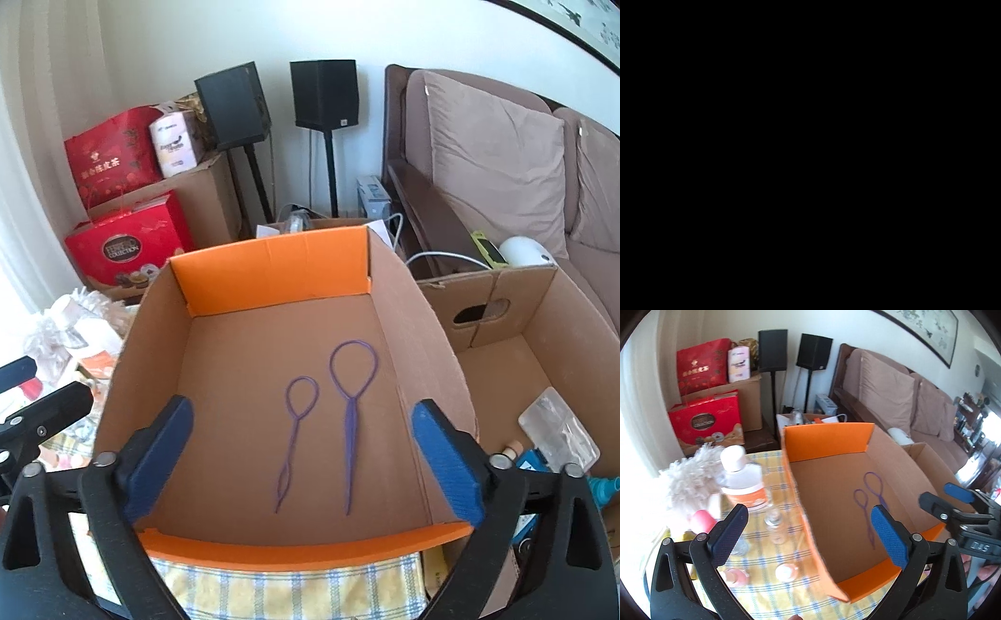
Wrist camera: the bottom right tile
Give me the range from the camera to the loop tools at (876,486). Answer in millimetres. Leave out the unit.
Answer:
324
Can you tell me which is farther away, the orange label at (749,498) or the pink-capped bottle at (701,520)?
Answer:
orange label
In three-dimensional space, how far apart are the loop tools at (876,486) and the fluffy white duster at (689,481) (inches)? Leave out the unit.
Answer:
14.9
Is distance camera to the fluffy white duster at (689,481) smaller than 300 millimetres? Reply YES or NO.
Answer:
YES
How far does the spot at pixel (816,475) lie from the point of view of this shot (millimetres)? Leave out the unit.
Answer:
325
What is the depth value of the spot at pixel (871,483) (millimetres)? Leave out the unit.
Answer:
329
